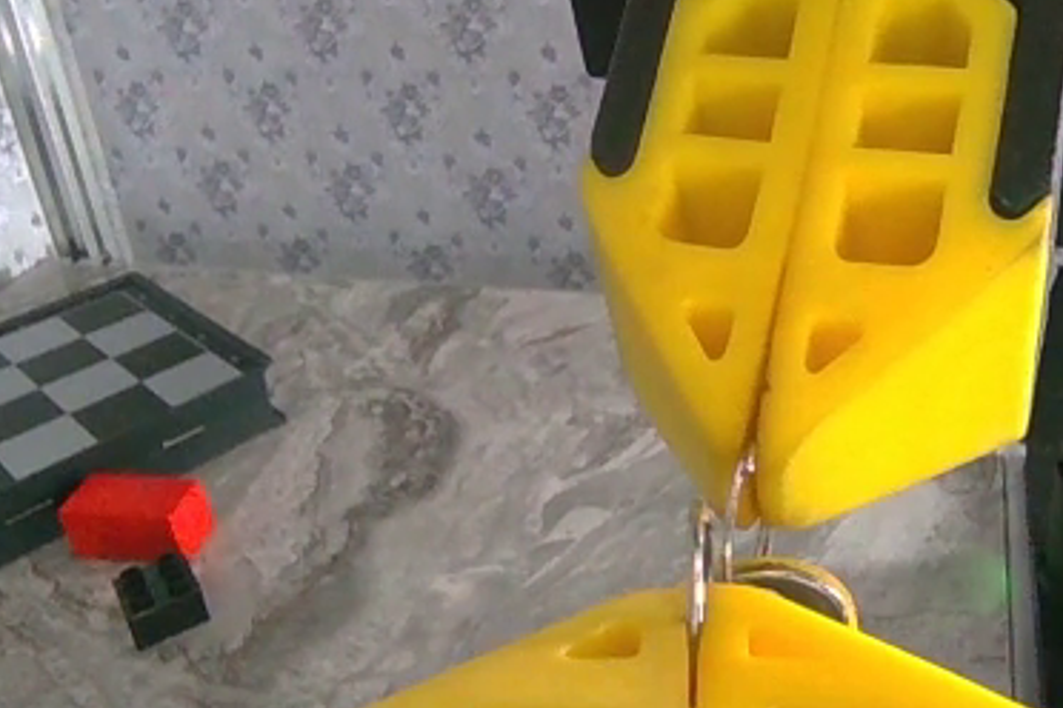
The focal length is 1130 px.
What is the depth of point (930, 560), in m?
0.510
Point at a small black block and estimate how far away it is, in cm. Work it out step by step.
Pixel: (158, 592)
Opposite edges: (147, 566), (174, 633)
Apparent span = √((174 - 147)² + (633 - 566)²) = 72 px
Physical span ≈ 3.2 cm
Distance from the camera = focal length · physical span / apparent span = 1130 · 3.2 / 72 = 50.2 cm
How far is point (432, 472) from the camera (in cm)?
59.1
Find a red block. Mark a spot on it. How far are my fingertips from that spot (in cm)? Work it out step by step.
Where the fingertips would meet: at (686, 657), depth ≈ 9.3 cm
Red block: at (127, 518), depth ≈ 52.7 cm
Forward = object depth - fingertip depth = 52.7 - 9.3 = 43.4 cm
Right of the fingertips ≈ -25.9 cm
Down from the fingertips ≈ 9.9 cm
Distance = √(forward² + right² + down²) = √(43.4² + (-25.9)² + 9.9²) = 51.5 cm
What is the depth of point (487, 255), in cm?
87.0
